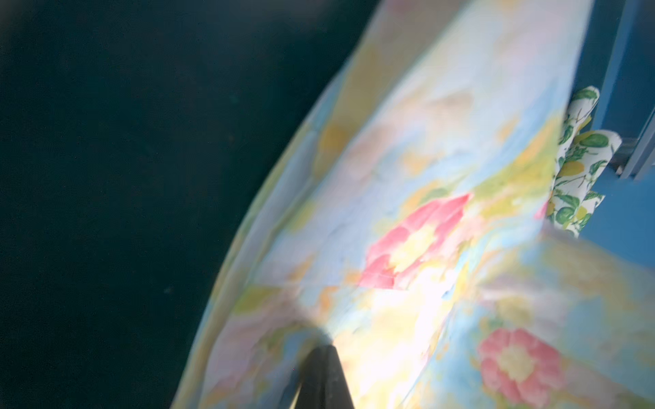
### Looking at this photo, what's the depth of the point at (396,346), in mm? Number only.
117

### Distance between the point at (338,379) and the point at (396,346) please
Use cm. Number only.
5.6

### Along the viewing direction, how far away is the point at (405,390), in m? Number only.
0.138

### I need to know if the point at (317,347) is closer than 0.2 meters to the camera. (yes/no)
yes

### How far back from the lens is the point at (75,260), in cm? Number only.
4.1

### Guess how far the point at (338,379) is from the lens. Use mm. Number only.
73

